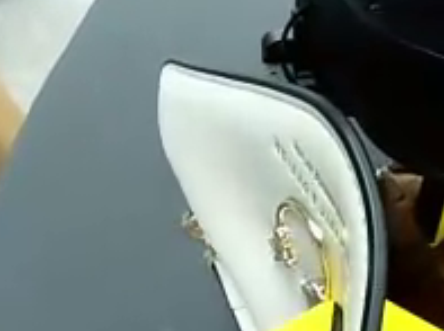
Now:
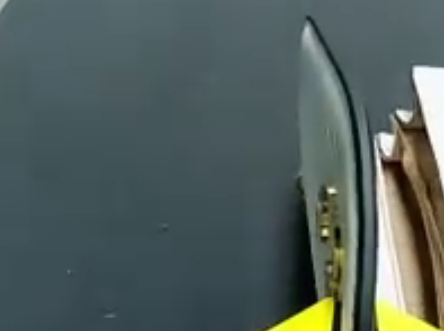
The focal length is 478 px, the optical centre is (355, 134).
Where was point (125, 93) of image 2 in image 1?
[141, 207]
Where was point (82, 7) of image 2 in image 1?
[99, 120]
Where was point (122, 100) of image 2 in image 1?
[139, 213]
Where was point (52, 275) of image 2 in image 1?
out of view
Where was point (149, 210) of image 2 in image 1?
[166, 311]
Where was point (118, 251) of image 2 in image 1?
out of view
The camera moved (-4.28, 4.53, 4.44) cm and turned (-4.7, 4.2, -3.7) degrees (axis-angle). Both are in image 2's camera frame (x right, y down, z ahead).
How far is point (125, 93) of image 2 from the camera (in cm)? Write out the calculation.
Match in image 1: (141, 207)
Lens distortion: too large to triangulate
Depth by eye ≈ 29.6 cm
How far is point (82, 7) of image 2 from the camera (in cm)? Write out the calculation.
Match in image 1: (99, 120)
Lens distortion: too large to triangulate
Depth by eye ≈ 35.5 cm
